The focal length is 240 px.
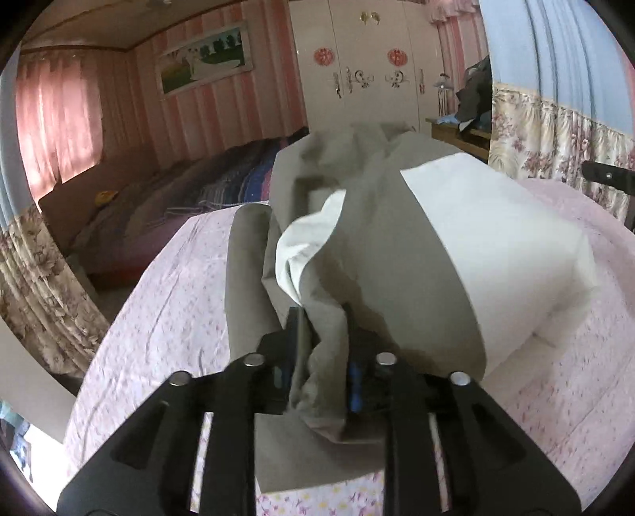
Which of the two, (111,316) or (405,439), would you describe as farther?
(111,316)

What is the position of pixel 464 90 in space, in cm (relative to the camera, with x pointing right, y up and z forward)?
(103.8, 116.7, 121.6)

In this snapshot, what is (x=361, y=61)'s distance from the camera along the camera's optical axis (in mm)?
1878

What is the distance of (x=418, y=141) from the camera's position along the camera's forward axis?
0.673 ft

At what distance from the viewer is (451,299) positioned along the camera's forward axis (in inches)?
4.12

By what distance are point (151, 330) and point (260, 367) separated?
228 mm

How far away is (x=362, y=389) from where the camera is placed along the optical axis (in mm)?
67

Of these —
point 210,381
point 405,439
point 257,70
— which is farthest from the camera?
point 257,70

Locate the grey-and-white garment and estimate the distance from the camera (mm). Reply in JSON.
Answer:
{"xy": [397, 245], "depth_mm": 135}

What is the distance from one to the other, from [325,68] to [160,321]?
257.0 cm

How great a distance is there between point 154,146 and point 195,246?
347.2 centimetres

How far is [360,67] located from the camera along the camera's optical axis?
1915mm

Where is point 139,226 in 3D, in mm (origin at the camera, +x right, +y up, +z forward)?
(-1141, 179, 1252)

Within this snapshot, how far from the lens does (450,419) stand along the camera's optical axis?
5.2 cm

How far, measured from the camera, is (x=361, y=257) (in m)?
0.138

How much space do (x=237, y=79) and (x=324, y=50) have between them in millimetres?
1193

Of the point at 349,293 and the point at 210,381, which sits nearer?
the point at 210,381

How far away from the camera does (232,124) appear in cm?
268.3
